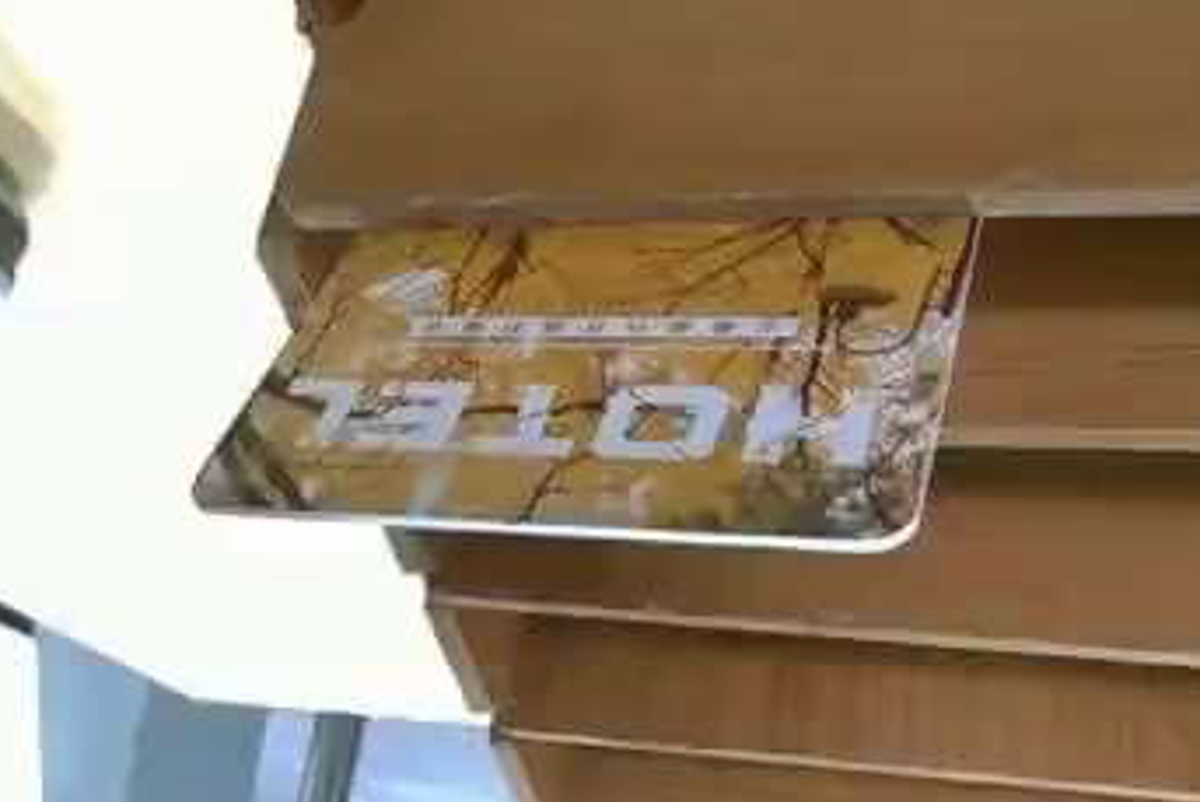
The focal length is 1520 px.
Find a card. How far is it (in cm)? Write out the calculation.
Pixel: (603, 383)
Edge pixels: (279, 359), (947, 386)
Size in pixels = sqrt((947 - 279)^2 + (386 - 359)^2) = 669 px
Real size: about 5.3 cm
Distance from the camera = focal length * real size / size in pixels = 1520 * 5.3 / 669 = 12.0 cm
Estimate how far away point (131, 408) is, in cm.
41.6
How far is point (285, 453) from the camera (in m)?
0.115
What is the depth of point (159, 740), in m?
1.514
